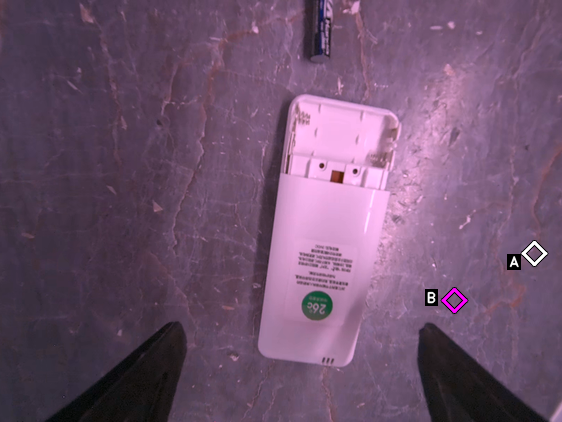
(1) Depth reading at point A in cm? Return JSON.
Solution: {"estimate_cm": 13}
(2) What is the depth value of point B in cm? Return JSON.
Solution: {"estimate_cm": 13}
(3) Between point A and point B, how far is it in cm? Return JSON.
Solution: {"estimate_cm": 5}
